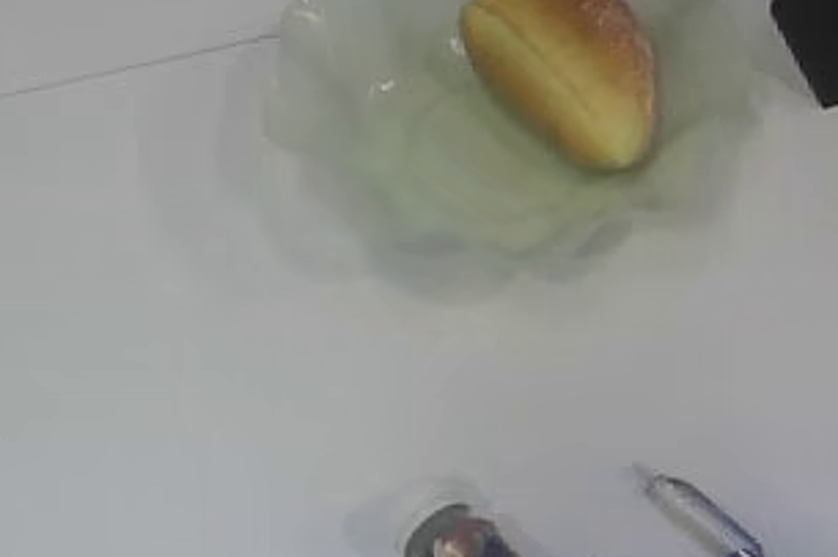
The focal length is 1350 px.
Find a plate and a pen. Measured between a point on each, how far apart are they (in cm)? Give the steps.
Plate: at (375, 97), depth ≈ 66.4 cm
Pen: at (688, 506), depth ≈ 53.9 cm
Difference in the image plane ≈ 22.8 cm
Depth difference = 66.4 - 53.9 = 12.5 cm
Total distance = √(difference in the image plane² + depth difference²) = √(22.8² + 12.5²) = 26.0 cm
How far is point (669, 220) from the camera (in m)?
0.622
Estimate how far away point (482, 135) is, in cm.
65.4
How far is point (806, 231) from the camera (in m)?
0.610
